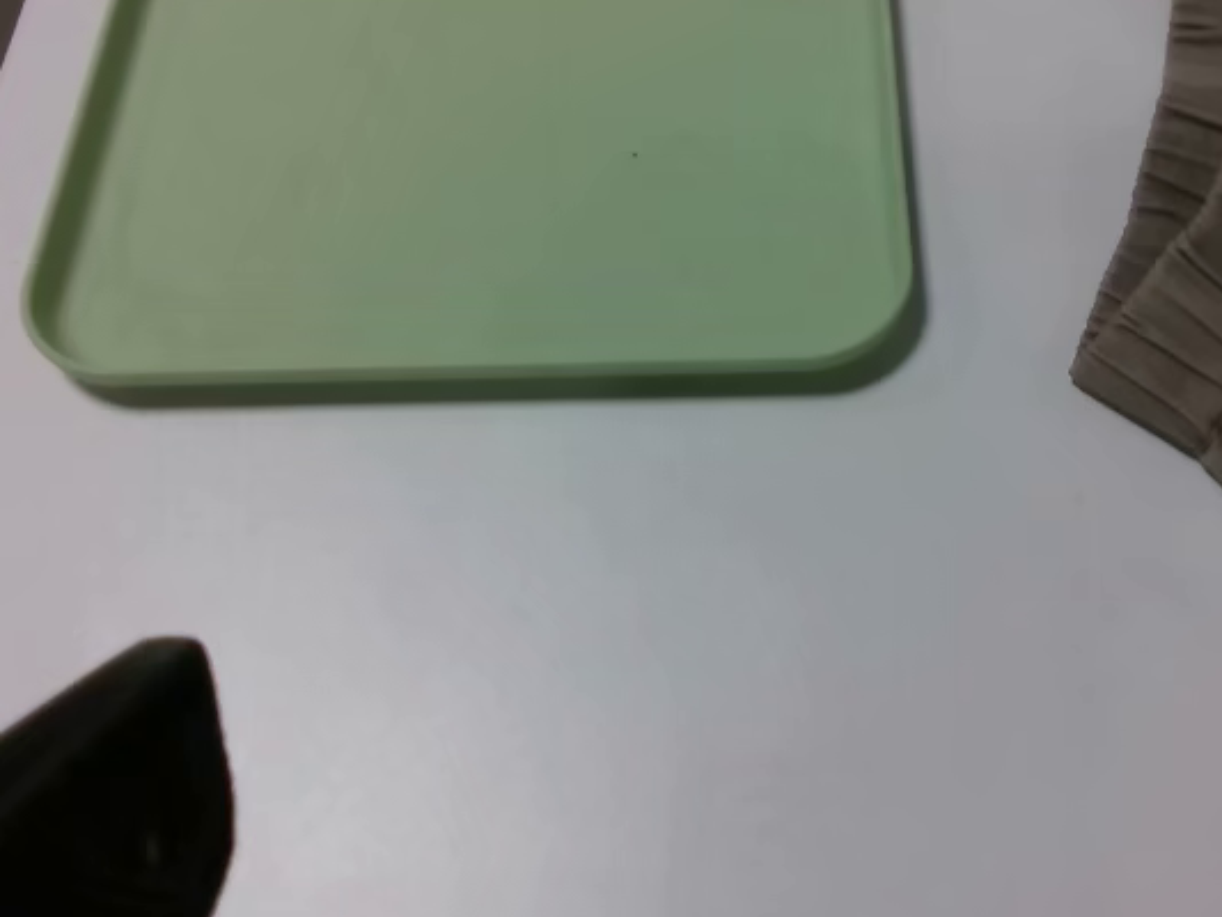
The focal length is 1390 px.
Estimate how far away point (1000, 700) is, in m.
0.361
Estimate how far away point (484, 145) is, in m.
0.452
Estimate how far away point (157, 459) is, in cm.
39.9
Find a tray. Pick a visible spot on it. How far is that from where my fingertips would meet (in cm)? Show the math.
Where the fingertips would meet: at (783, 721), depth ~ 12.4 cm
Tray: at (461, 104), depth ~ 46.2 cm
Forward = object depth - fingertip depth = 46.2 - 12.4 = 33.8 cm
Right of the fingertips ~ -9.7 cm
Down from the fingertips ~ -12.2 cm
Distance = sqrt(forward**2 + right**2 + down**2) = sqrt(33.8**2 + (-9.7)**2 + (-12.2)**2) = 37.2 cm
